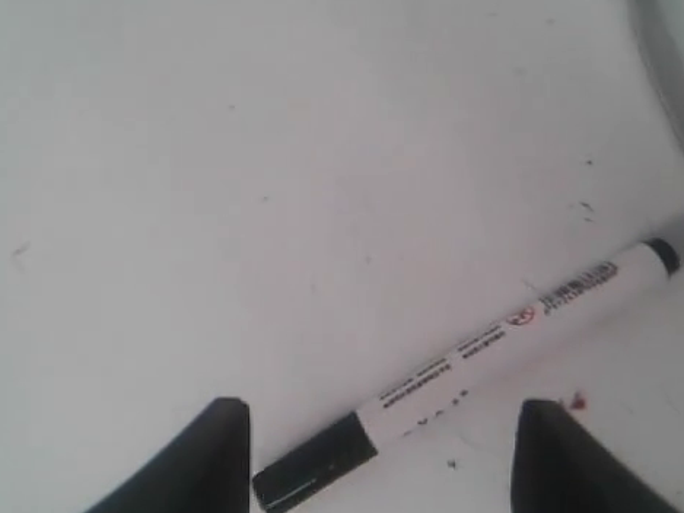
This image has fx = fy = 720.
### Now find how far the surface at column 479, row 67 is from the surface at column 183, row 147. Report lengths in inches. Answer in JSON.
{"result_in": 3.7}

### How far is the surface at column 54, row 108 from where the picture was taken? Report lengths in inches. Answer in JSON.
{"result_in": 8.9}

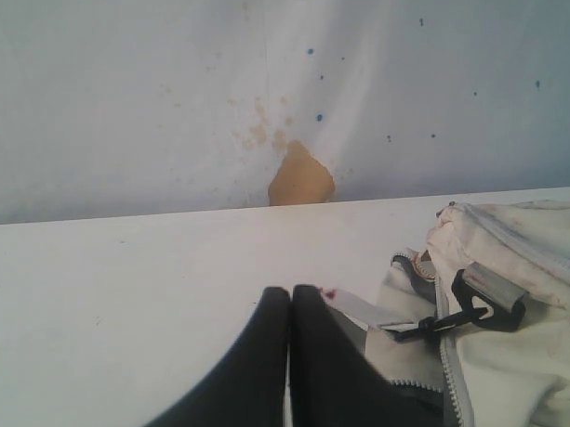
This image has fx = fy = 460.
### Now find how far the surface at column 203, row 178 is from the surface at column 313, row 405. Report lengths in inches. Answer in JSON.
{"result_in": 29.2}

### How far is the surface at column 479, row 159 from where the picture was taken? Report lengths in inches. Answer in JSON.
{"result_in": 30.8}

